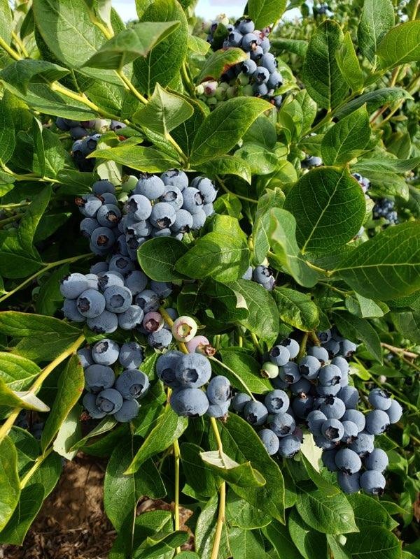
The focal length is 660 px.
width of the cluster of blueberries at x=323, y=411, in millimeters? Somewhere near 66 mm.
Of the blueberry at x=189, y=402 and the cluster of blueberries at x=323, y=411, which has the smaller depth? The blueberry is nearer.
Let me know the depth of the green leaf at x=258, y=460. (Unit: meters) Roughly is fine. Close to 0.30 m.
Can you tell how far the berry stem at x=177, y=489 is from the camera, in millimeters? I'd say 341 mm.
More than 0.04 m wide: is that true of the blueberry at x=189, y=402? no
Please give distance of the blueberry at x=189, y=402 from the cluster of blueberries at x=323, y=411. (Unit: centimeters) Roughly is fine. I get 8 cm.
